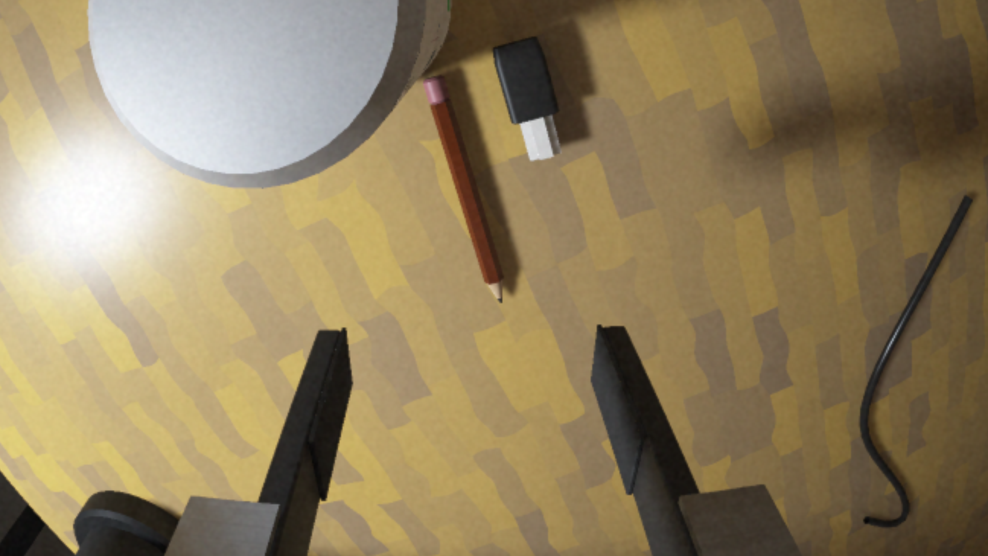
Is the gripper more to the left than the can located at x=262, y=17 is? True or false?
False.
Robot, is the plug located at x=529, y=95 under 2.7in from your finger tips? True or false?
False.
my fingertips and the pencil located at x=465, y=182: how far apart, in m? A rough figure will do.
The fingertips are 0.09m from the pencil located at x=465, y=182.
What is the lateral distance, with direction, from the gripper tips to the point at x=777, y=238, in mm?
Just about 133mm to the right.
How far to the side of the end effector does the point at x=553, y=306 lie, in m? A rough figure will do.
Estimate: 0.04m to the right.
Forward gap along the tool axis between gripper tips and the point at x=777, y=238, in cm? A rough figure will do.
The point at x=777, y=238: 9cm.
